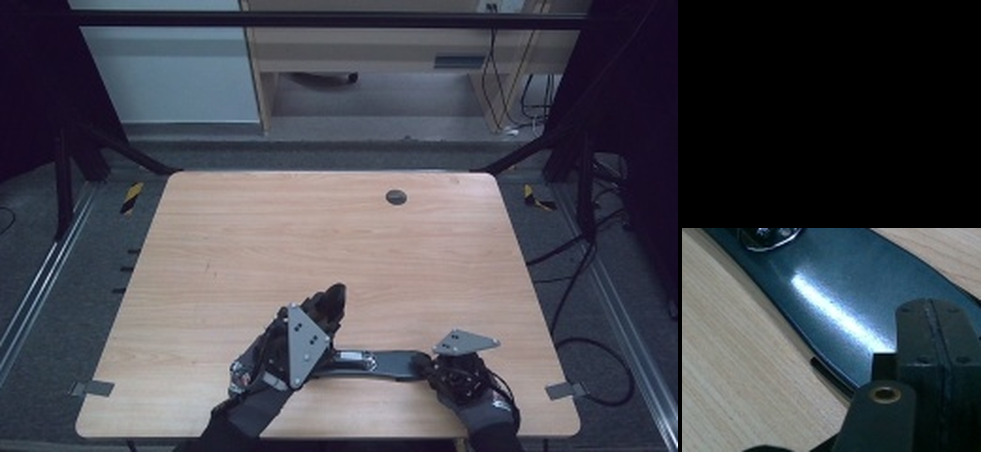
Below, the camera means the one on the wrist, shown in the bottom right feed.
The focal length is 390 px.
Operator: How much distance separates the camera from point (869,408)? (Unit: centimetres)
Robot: 6.6 cm
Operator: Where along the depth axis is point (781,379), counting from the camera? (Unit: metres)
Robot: 0.136 m
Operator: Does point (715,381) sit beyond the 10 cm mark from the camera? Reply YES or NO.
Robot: YES
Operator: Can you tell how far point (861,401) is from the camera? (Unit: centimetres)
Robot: 6.8 cm
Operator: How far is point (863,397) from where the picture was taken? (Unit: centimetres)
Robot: 6.9 cm
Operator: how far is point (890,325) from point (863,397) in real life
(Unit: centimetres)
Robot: 5.4 cm
